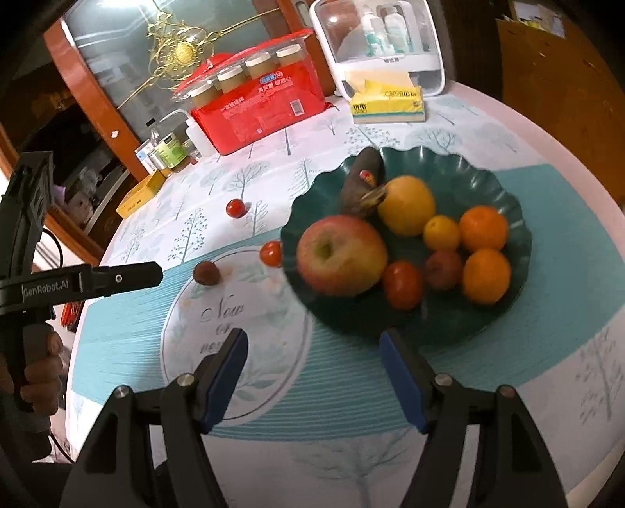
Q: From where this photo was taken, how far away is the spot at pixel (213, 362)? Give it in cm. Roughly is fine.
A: 9 centimetres
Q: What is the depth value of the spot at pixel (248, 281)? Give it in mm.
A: 254 millimetres
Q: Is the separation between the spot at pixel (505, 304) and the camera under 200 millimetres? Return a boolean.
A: True
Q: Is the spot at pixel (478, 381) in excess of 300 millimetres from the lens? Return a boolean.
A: False
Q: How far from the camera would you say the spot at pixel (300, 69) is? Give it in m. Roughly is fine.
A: 0.37 metres
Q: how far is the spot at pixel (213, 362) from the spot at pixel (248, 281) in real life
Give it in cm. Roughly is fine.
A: 17 centimetres
